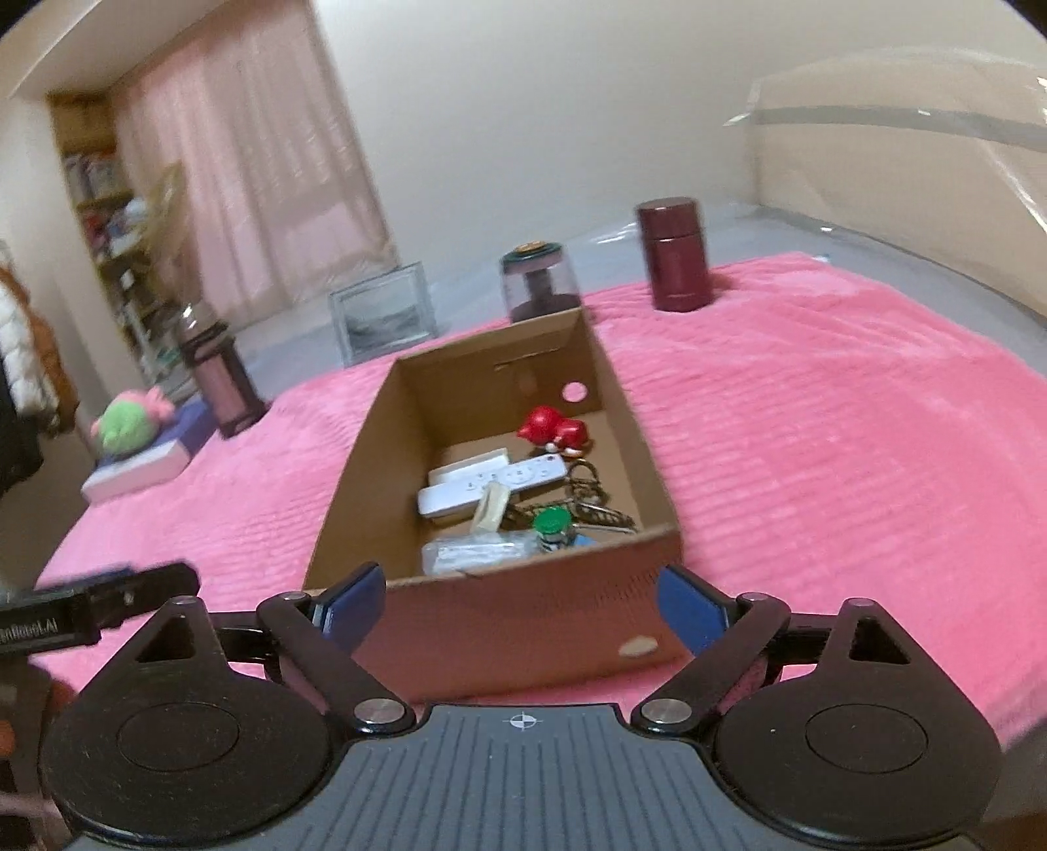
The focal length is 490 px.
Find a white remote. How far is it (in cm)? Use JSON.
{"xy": [491, 485], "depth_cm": 43.4}
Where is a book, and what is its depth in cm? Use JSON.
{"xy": [141, 469], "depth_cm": 79.6}
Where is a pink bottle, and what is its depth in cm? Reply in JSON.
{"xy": [222, 380], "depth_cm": 84.8}
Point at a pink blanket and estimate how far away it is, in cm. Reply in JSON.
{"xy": [850, 459], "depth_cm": 38.7}
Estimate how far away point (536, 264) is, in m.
0.724
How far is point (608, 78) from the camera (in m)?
1.170
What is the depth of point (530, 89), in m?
1.186
